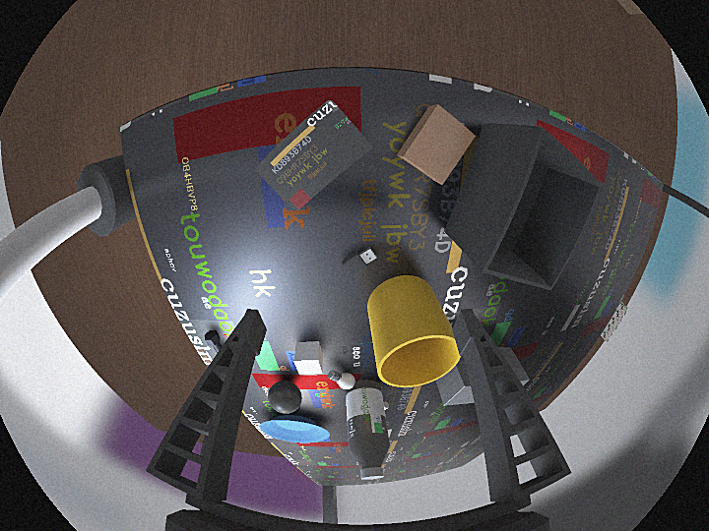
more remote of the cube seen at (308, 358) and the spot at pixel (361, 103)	the cube seen at (308, 358)
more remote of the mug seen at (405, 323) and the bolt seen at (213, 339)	the bolt
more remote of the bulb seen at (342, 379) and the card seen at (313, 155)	the bulb
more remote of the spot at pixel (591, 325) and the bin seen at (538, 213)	the spot at pixel (591, 325)
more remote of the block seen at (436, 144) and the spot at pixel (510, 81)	the spot at pixel (510, 81)
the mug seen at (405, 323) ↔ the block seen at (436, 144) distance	0.15 metres
